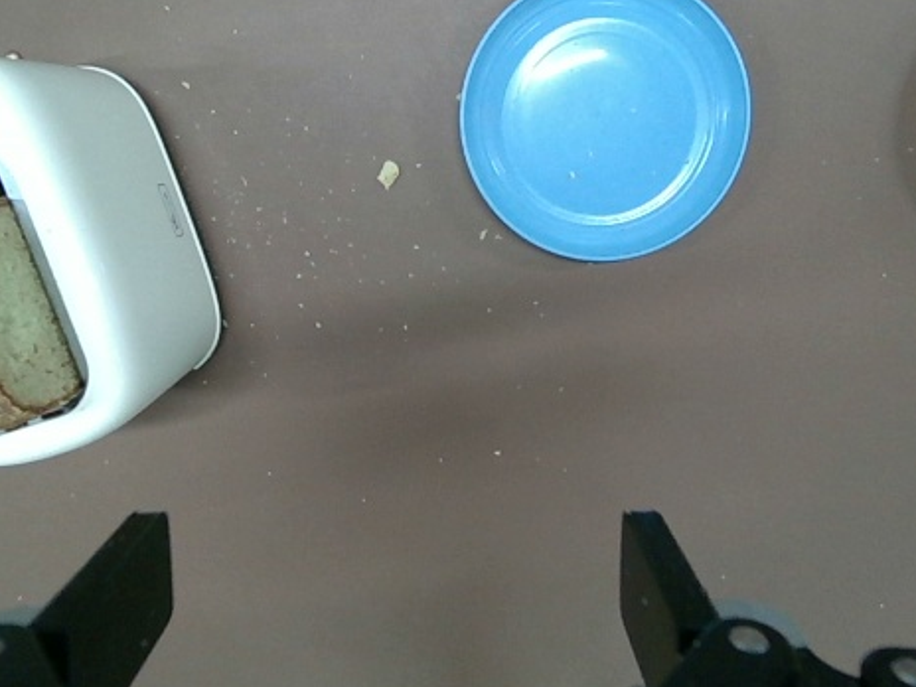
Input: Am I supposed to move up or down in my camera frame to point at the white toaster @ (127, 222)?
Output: Up.
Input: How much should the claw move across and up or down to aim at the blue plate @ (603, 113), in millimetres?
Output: 119 millimeters right, then 117 millimeters up.
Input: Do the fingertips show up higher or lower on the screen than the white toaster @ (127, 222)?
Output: Lower.
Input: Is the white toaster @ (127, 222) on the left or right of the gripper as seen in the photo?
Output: Left.
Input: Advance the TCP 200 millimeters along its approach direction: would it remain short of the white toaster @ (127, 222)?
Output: Yes.
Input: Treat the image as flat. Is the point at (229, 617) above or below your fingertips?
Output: Below.
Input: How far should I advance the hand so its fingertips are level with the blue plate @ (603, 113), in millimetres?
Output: 382 millimeters.
